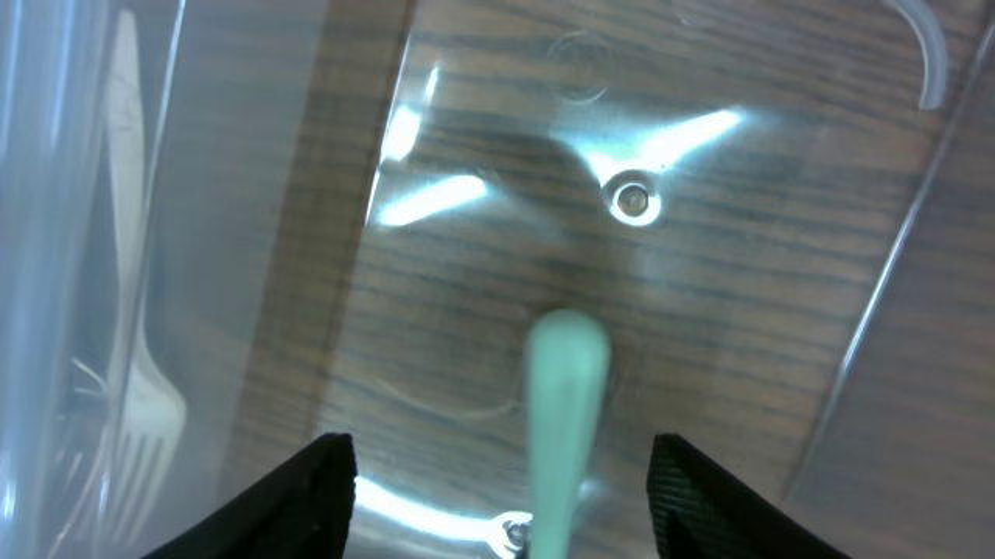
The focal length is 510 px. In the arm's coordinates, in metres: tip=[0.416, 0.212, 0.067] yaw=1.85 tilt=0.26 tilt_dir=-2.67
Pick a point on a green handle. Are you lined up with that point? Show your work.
Green handle: pixel (568, 348)
Spot straight below the gripper: (505, 343)
Gap right in the picture ≈ 0.020 m
Gap up in the picture ≈ 0.003 m
Picture right, in the arm's axes = (cos(yaw), sin(yaw)) = (cos(1.85), sin(1.85)) = (-0.276, 0.961)
Picture up, in the arm's axes = (-sin(yaw), cos(yaw)) = (-0.961, -0.276)
Move = gap right × picture right + gap up × picture up = 0.020 × (-0.276, 0.961) + 0.003 × (-0.961, -0.276) = (-0.008, 0.018) m
Goal = tip + move = (0.416, 0.212) + (-0.008, 0.018) = (0.408, 0.230) m
Length of the move = √((-0.008)² + 0.018²) = 0.01970 m
Lined up (within 0.02 m)? 0.01970 < 0.02, so yes
